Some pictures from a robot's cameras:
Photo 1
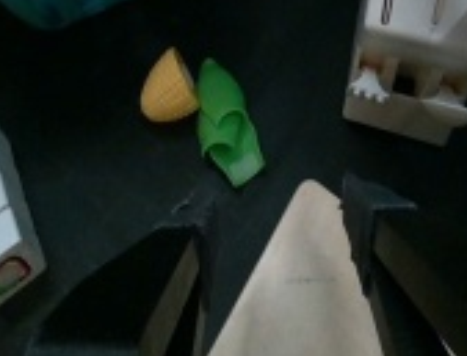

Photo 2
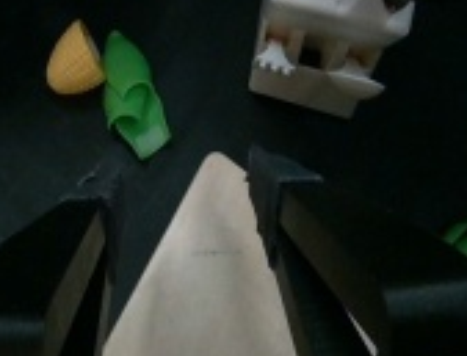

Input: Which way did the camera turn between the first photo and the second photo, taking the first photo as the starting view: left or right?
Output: right
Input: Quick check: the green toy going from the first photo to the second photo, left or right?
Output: left
